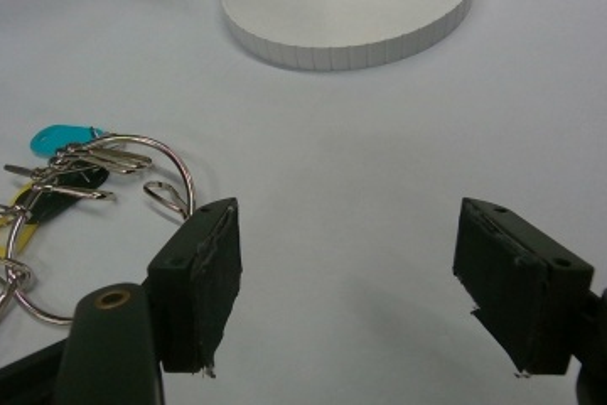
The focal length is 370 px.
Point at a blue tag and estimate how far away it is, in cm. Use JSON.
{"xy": [54, 137], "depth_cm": 20.7}
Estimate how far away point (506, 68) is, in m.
0.20
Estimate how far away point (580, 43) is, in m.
0.20
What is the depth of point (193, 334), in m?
0.07
